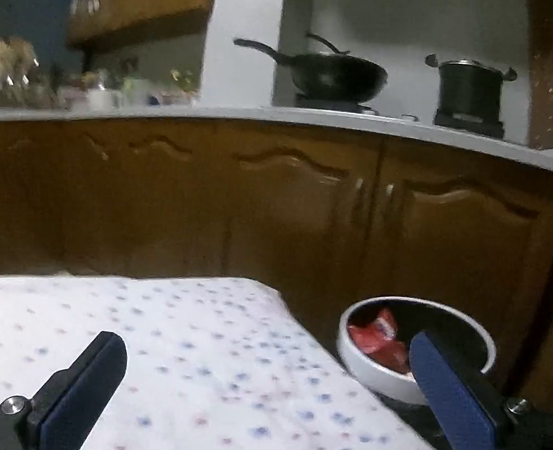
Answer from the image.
The red wrapper at x=374, y=332 from the spotted tablecloth at x=170, y=370, distance?
[1] 9.4 inches [2] 20.2 inches [3] 43.4 inches [4] 4.4 inches
[1] 9.4 inches
Estimate how far from the lens the pot at x=468, y=89 is.
[1] 31.2 inches [2] 17.5 inches [3] 9.9 inches [4] 55.5 inches
[1] 31.2 inches
Which is farther from the spot the photo was taken from, the white counter at x=226, y=115 or point x=182, y=33?
[1] point x=182, y=33 [2] the white counter at x=226, y=115
[1] point x=182, y=33
So how far away from us is the spotted tablecloth at x=170, y=370 in this picture?
[1] 4.4 inches [2] 12.2 inches [3] 6.2 inches [4] 8.7 inches
[2] 12.2 inches
For this image, determine the depth of point x=3, y=229.
[1] 11.1 inches [2] 22.2 inches [3] 44.6 inches [4] 5.5 inches
[3] 44.6 inches
